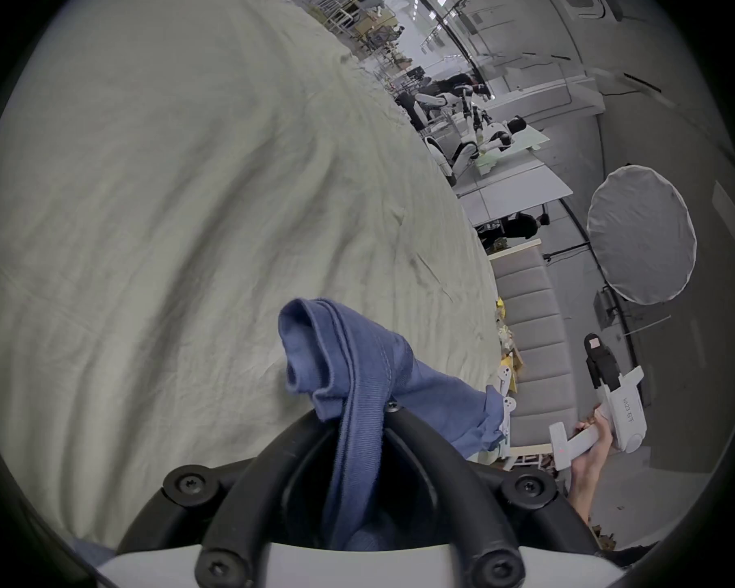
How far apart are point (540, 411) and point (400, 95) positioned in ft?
13.696

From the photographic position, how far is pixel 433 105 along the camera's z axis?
2.841 meters

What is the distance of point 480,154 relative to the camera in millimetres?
2347

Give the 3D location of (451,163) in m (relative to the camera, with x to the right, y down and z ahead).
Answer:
(1.113, -1.711, 2.609)

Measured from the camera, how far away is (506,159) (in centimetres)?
311.3

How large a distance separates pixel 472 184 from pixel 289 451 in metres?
4.178

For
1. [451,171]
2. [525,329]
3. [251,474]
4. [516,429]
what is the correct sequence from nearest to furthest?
[251,474]
[516,429]
[525,329]
[451,171]

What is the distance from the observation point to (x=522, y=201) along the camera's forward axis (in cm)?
240.4

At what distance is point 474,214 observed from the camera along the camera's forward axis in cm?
289.9

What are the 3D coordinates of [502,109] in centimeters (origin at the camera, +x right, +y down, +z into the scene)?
(310.4, -415.5, 354.4)

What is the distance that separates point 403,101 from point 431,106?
54.1cm

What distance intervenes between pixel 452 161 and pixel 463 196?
0.873 meters

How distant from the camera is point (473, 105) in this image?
1.881m

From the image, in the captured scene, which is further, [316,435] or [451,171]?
[451,171]

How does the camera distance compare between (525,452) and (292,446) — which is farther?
(525,452)

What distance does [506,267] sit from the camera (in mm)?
1240

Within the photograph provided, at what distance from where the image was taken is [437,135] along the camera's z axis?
3379 mm

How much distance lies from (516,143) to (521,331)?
3.727 m

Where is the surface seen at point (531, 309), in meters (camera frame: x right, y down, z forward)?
(0.864, 0.082, 1.022)

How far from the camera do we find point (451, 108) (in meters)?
2.661

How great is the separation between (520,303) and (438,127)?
12.548ft

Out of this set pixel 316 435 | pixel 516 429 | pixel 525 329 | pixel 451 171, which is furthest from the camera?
pixel 451 171

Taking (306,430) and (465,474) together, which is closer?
(465,474)
